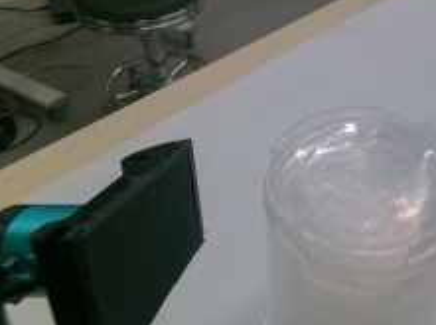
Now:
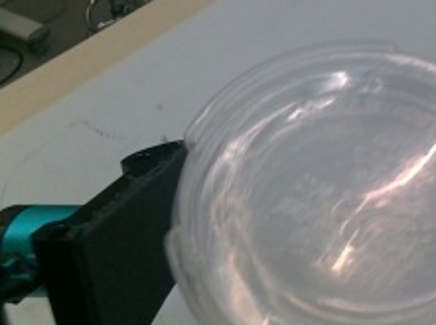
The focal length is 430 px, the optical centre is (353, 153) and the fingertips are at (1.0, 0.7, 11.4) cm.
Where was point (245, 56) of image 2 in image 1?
[262, 126]
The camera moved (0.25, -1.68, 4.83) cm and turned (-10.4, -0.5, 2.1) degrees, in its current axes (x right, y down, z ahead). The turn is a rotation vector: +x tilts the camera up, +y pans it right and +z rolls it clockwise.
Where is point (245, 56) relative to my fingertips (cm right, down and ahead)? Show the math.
Match in image 1: (262, 126)
Lens distortion: small
With the camera's turn undone = (262, 126) rotated by (10.4, 0.5, -2.1) degrees = (261, 49)
Disparity in x = 261 - 245 = 16 px
Pixels from centre = 261 - 353 = -92 px
Depth = (focal length × move right - pixels from centre × move ahead) / disparity = (430 × 0.25 - (-92) × 4.83) / 16 = (107.5 - (-444.36)) / 16 = 551.86 / 16 = 34.5 cm
Right of the camera = (x - centre x) × depth / focal length = (245 - 353) × 34.5 / 430 = -8.7 cm
Down from the camera = (y - centre y) × depth / focal length = (56 - 153) × 34.5 / 430 = -7.8 cm
From the fingertips = (right, down, depth) - fingertips = (-8.7, -7.8, 34.5) - (1.0, 0.7, 11.4) = (-9.7, -8.5, 23.1) cm
Between the fingers? no
